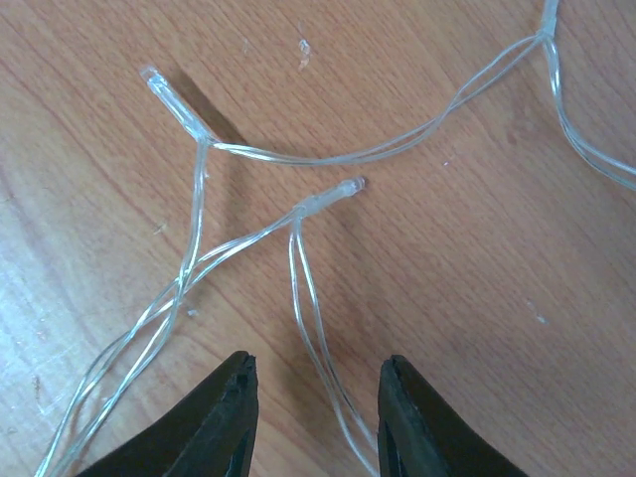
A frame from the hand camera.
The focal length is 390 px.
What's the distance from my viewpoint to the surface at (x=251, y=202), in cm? Close to 11.3cm.
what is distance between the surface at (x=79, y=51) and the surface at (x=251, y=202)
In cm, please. Around 6.6cm.
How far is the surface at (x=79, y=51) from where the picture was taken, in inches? The camera is 4.4in from the surface at (x=79, y=51).
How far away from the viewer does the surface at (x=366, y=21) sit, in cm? Looks like 11.8cm.
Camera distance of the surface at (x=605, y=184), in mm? 122mm, roughly.
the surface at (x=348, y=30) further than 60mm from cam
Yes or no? yes
